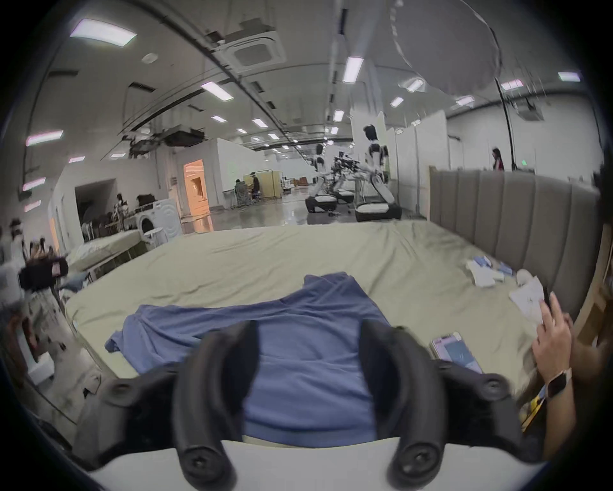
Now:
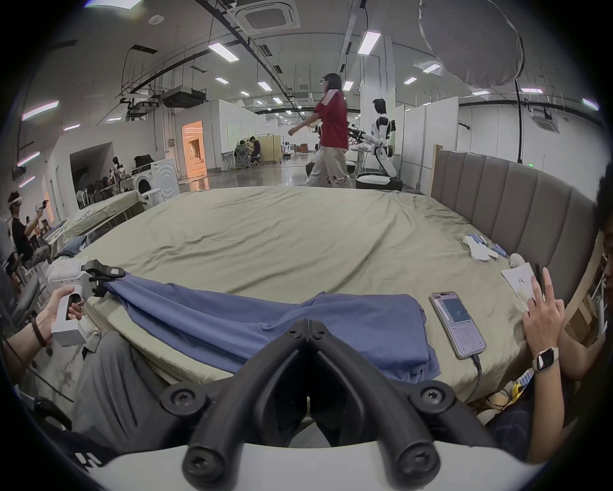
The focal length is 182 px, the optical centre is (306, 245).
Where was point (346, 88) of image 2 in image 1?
[337, 118]
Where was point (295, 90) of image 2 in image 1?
[290, 125]
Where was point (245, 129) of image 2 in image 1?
[244, 166]
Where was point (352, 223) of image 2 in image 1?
[349, 264]
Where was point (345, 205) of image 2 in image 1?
[342, 243]
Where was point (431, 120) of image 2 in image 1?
[422, 139]
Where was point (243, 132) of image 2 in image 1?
[242, 170]
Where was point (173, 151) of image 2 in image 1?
[176, 189]
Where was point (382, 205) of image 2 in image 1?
[380, 239]
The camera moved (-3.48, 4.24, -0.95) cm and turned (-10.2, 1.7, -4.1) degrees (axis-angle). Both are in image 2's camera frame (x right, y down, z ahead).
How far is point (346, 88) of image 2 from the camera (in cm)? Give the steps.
In image 1: (337, 118)
Lens distortion: too large to triangulate
Depth ≈ 546.8 cm
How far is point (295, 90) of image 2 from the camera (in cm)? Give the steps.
In image 1: (290, 125)
Lens distortion: too large to triangulate
Depth ≈ 642.1 cm
